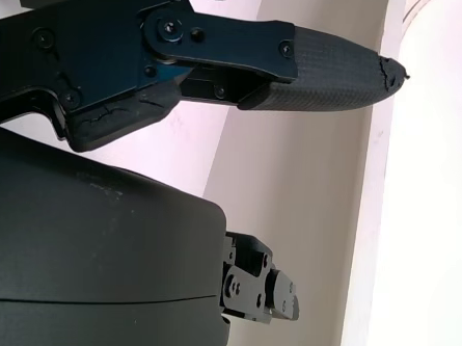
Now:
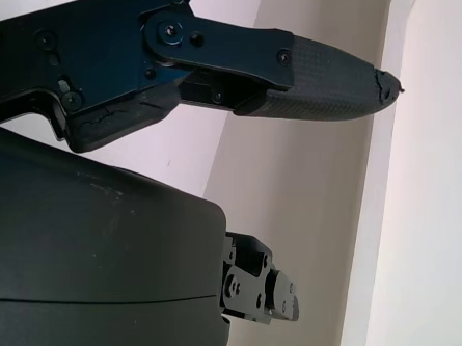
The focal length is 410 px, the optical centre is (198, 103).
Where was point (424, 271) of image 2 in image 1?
[418, 316]
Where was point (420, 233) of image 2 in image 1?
[414, 275]
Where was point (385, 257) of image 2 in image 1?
[378, 300]
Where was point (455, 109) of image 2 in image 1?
[447, 145]
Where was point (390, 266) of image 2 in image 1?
[384, 310]
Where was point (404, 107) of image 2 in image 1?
[396, 142]
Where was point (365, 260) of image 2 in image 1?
[359, 307]
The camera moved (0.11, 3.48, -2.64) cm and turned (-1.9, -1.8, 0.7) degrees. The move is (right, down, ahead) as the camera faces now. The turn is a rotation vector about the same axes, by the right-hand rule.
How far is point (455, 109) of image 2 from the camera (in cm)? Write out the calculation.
Same point in image 1: (447, 145)
Lens distortion: small
Corrected for the turn = (447, 145) rotated by (1.9, 1.8, -0.7) degrees = (465, 129)
Shift in y = 129 − 109 = 20 px
Pixels from centre = 129 − 103 = 26 px
Depth = (focal length × move down − pixels from centre × move ahead) / shift = (410 × 3.48 − 26 × (-2.64)) / 20 = (1426.8 − (-68.64)) / 20 = 1495.44 / 20 = 74.8 cm
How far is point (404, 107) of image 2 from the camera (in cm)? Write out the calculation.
Same point in image 1: (396, 142)
Lens distortion: small
Corrected for the turn = (396, 142) rotated by (1.9, 1.8, -0.7) degrees = (412, 126)
Shift in y = 126 − 107 = 19 px
Pixels from centre = 126 − 103 = 23 px
Depth = (focal length × move down − pixels from centre × move ahead) / shift = (410 × 3.48 − 23 × (-2.64)) / 19 = (1426.8 − (-60.72)) / 19 = 1487.52 / 19 = 78.3 cm
